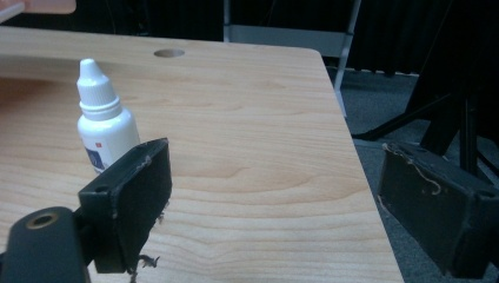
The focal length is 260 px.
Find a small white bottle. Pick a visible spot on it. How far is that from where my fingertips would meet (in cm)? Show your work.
Where the fingertips would meet: at (269, 161), depth ≈ 11.2 cm
Small white bottle: at (108, 132), depth ≈ 14.4 cm
Forward = object depth - fingertip depth = 14.4 - 11.2 = 3.2 cm
Right of the fingertips ≈ -8.8 cm
Down from the fingertips ≈ -1.4 cm
Distance = √(forward² + right² + down²) = √(3.2² + (-8.8)² + (-1.4)²) = 9.5 cm
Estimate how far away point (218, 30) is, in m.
1.524
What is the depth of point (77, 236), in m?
0.055
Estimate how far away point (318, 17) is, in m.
1.369
